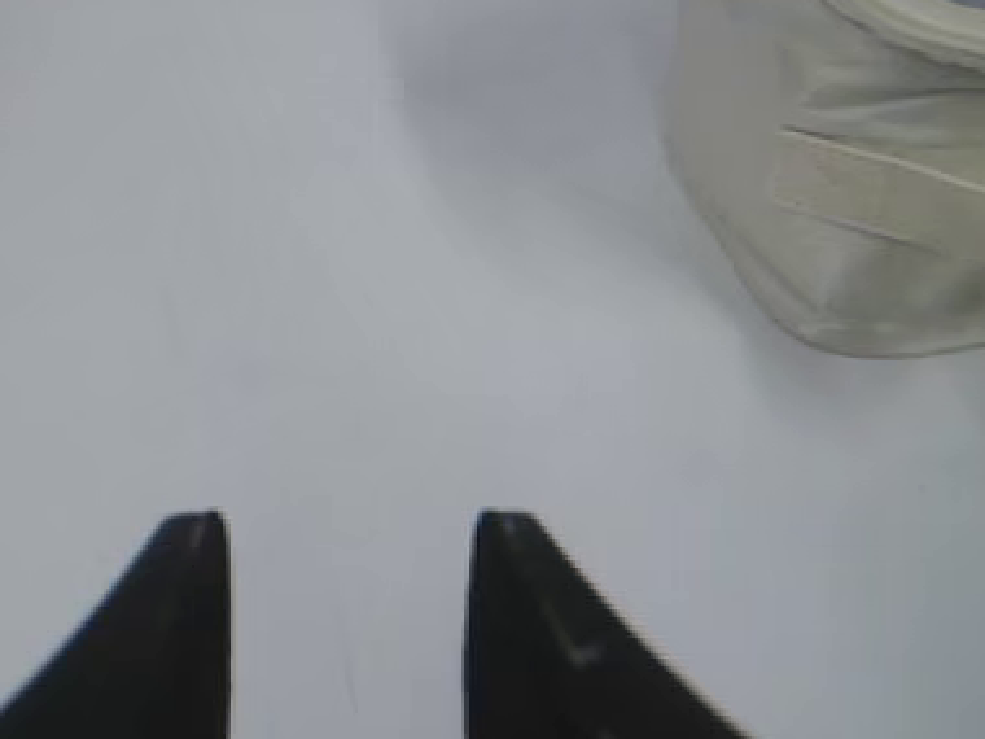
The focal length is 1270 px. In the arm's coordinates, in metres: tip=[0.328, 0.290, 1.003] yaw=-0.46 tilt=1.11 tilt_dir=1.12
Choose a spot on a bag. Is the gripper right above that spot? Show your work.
Bag: at (890, 169)
Going straight down, the gripper lands: below the picture
Error right in the picture ≈ 0.168 m
Error up in the picture ≈ 0.233 m
Picture right, in the arm's axes = (cos(yaw), sin(yaw)) = (cos(-0.46), sin(-0.46)) = (0.896, -0.444)
Picture up, in the arm's axes = (-sin(yaw), cos(yaw)) = (0.444, 0.896)
Move = error right × picture right + error up × picture up = 0.168 × (0.896, -0.444) + 0.233 × (0.444, 0.896) = (0.254, 0.134) m
New position = tip + move = (0.328, 0.290) + (0.254, 0.134) = (0.582, 0.424) m
Distance to move = √(0.254² + 0.134²) = 0.287 m
Lined up (within 0.02 m)? 0.287 ≥ 0.02, so no
